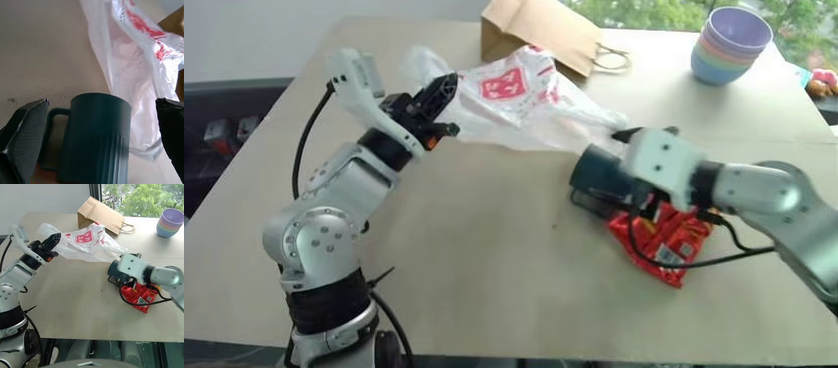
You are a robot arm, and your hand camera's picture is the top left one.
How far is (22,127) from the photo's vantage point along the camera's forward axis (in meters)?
0.065

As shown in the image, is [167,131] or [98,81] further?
[98,81]

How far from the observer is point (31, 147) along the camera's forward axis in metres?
0.073

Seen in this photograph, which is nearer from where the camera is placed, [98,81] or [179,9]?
[98,81]

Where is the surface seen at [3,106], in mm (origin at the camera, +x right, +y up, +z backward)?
(-94, -15, -158)

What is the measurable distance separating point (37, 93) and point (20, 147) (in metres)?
0.128

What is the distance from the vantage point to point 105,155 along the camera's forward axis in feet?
0.436

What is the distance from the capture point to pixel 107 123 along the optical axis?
146 millimetres

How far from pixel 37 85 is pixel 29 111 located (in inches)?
4.83

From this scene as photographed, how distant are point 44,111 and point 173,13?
1.364 ft

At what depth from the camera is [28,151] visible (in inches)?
2.74

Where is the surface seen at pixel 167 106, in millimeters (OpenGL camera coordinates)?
(42, -8, -86)

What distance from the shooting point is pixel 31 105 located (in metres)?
0.081

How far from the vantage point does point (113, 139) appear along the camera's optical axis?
14.1 cm

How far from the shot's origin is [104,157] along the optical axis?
0.433 ft

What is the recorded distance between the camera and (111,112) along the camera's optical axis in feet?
0.500

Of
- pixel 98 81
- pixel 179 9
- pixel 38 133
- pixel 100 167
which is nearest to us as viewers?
pixel 38 133

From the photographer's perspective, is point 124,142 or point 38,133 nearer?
point 38,133

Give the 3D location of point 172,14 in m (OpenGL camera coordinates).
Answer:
(0.198, 0.191, -0.375)

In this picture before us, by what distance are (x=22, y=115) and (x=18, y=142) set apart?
1.2cm

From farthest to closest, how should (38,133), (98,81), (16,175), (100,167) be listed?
(98,81), (100,167), (38,133), (16,175)

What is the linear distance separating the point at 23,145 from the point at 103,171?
3.35 inches
